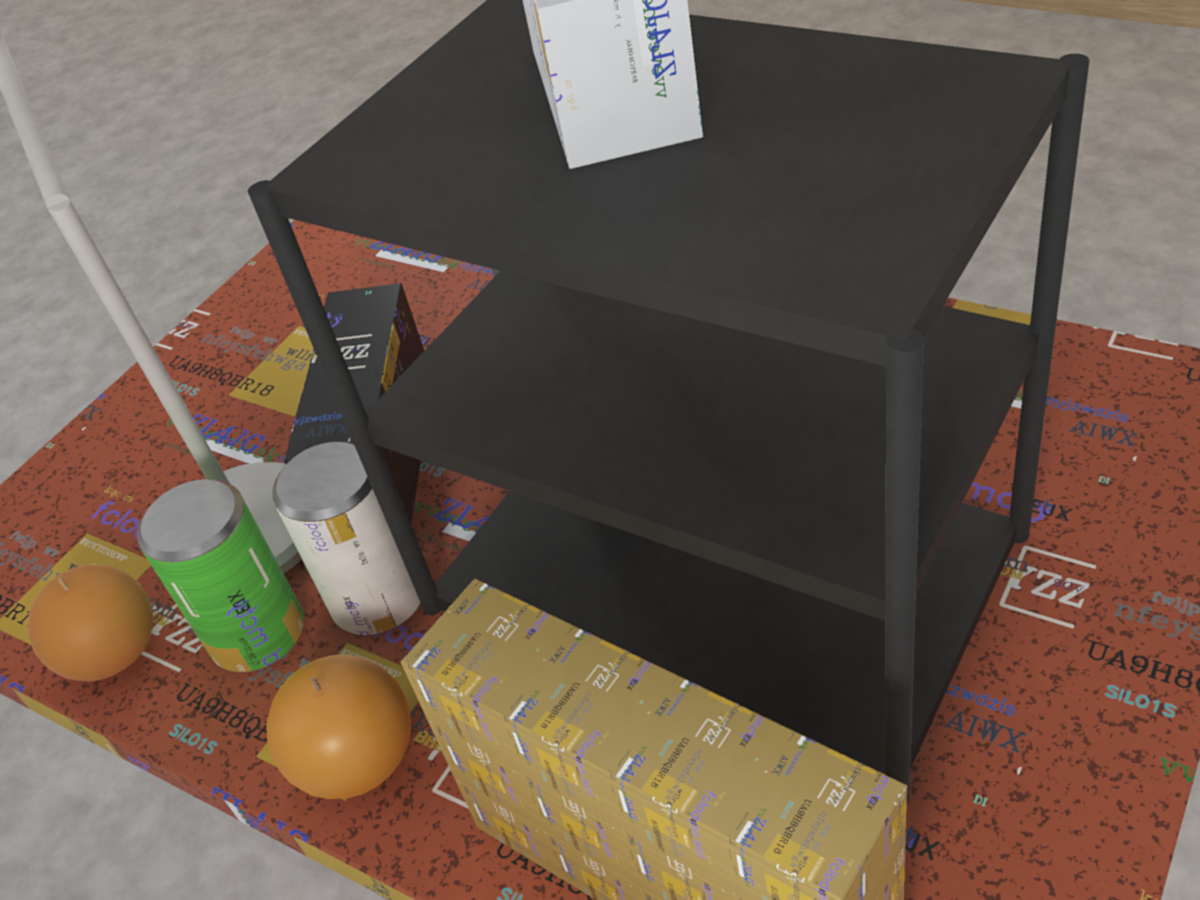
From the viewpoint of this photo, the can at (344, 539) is 75 cm away.
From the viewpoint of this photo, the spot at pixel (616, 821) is 57 cm away.
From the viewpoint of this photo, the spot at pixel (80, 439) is 101 cm away.
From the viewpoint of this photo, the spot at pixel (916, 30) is 298 cm away.
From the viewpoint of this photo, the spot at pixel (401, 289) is 93 cm away.
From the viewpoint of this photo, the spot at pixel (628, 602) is 79 cm away.
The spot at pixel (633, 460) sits 65 cm from the camera.
